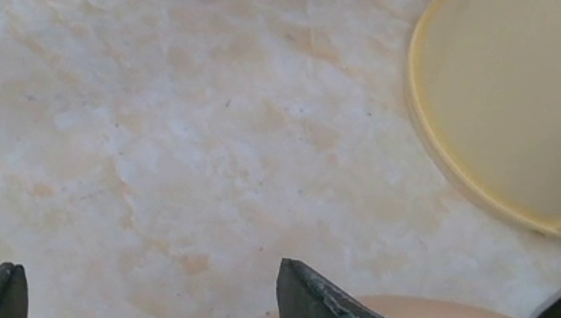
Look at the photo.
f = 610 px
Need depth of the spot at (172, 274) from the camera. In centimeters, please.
38.9cm, roughly.

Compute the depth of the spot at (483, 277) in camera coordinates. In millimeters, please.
It's roughly 460mm from the lens.

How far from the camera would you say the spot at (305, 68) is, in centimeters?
About 49.2cm.

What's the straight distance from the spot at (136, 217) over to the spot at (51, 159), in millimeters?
It comes to 70mm.

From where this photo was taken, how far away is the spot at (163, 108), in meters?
Somewhere near 0.439m.

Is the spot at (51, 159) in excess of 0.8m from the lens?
no

